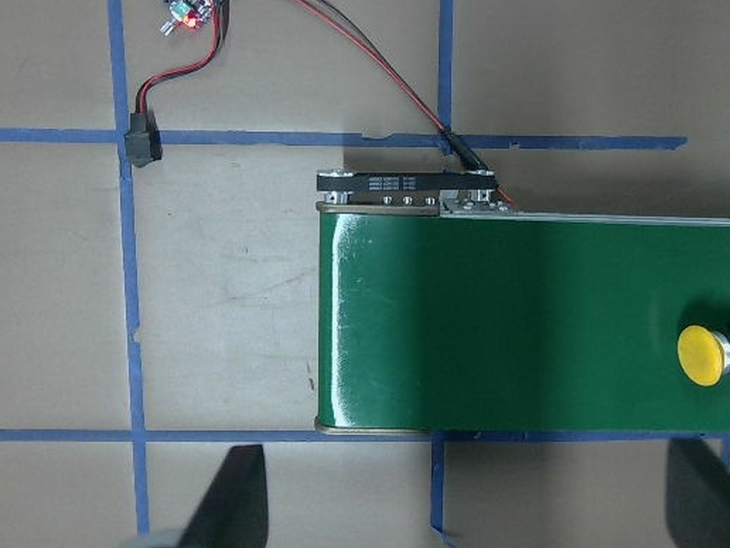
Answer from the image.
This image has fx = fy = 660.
Determine whether the black connector @ (x=143, y=136) is positioned to the right of the gripper in the frame. Yes or no? -> No
Is the black connector @ (x=143, y=136) still farther away than 20 cm along the line the tool tip is pointing? Yes or no? -> Yes
In the wrist camera, up or down from the end effector centerline, how far is the black connector @ (x=143, y=136), in centimeters? -> Up 8.2 cm
